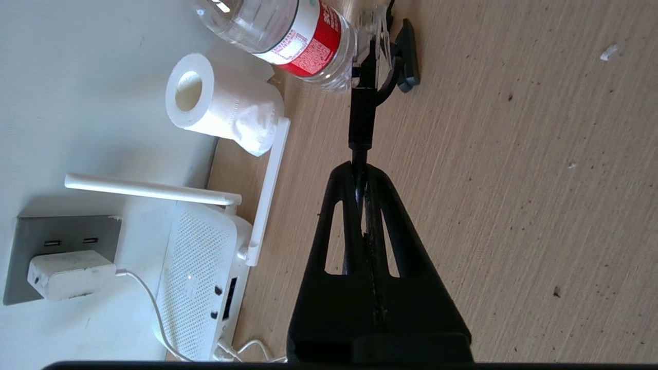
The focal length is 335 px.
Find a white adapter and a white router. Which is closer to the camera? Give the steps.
White adapter: pixel (67, 273), depth: about 32.7 cm
White router: pixel (197, 272), depth: about 43.5 cm
Compare the depths: 32.7 < 43.5
Closer: white adapter
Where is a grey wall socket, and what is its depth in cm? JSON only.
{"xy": [30, 242], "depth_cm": 33.1}
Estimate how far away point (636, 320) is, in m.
0.23
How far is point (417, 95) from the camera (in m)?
0.31
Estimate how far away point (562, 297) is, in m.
0.25
